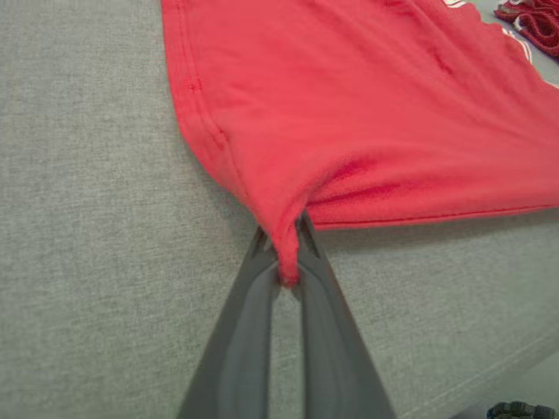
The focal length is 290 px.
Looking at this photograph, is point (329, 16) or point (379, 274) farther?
point (329, 16)

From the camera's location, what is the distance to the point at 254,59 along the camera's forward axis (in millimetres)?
188

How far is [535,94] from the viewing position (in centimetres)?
26.8

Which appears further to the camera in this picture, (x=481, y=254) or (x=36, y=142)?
(x=481, y=254)

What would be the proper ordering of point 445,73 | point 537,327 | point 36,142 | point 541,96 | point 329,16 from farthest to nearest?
point 541,96 → point 445,73 → point 329,16 → point 537,327 → point 36,142

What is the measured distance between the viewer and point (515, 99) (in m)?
0.25

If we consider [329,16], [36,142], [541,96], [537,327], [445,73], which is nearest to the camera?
[36,142]

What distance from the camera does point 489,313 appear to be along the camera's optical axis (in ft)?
0.55

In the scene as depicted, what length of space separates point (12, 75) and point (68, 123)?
0.164ft

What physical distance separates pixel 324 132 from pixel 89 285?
140 mm

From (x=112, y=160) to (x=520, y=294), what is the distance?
0.835ft

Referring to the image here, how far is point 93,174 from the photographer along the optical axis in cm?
13.4

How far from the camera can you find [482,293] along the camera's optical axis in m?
0.17

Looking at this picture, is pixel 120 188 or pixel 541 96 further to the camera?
pixel 541 96

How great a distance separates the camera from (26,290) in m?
0.11

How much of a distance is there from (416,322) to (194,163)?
0.15 metres

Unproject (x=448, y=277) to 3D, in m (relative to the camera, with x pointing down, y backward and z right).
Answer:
(0.040, -0.166, 0.099)

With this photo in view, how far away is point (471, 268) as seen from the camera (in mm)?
173

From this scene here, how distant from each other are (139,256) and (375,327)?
119 mm

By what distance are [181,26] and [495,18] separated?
0.48m

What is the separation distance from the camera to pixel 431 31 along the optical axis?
0.26m

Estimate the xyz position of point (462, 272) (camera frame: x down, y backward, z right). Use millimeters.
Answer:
(38, -170, 110)

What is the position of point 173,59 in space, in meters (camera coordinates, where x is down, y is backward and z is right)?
(-0.097, -0.177, -0.068)
